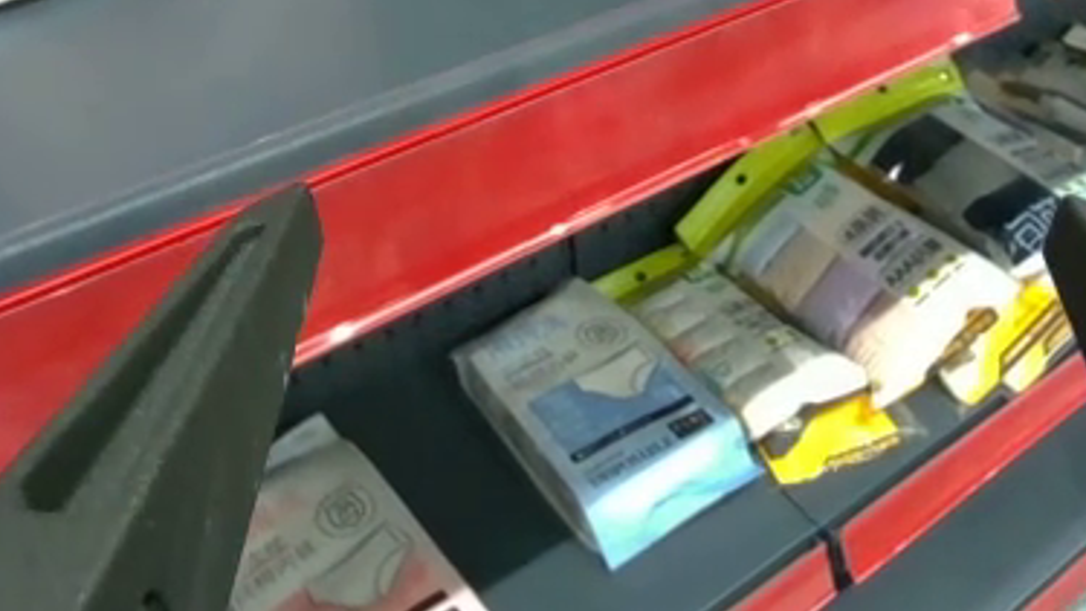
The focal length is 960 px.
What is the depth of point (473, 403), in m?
0.696
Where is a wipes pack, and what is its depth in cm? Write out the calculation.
Position in the image: (624, 435)
Edge pixels: (527, 473), (675, 361)
Size in the image = √((675 − 527)² + (473 − 361)²) = 186 px
Actual size ≈ 12.9 cm
Distance from the camera = focal length × actual size / size in the image = 960 × 12.9 / 186 = 66.6 cm
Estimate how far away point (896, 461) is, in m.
0.665
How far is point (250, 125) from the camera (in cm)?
23.1
